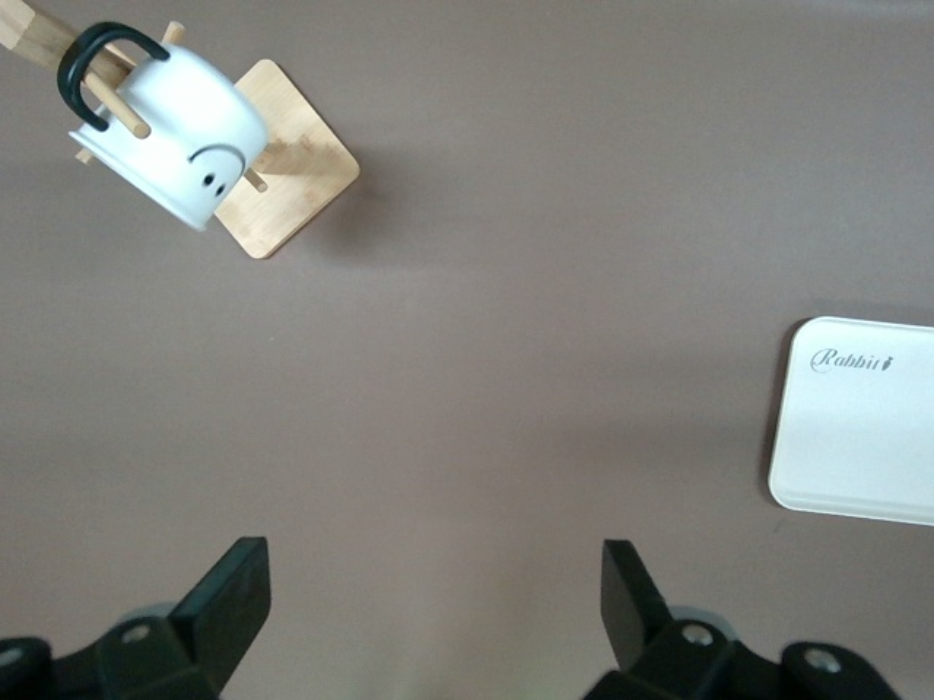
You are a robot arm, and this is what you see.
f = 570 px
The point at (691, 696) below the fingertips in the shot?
Yep.
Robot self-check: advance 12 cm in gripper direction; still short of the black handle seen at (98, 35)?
Yep.
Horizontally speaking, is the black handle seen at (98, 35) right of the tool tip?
Nope.
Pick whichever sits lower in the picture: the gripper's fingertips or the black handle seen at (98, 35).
The gripper's fingertips.
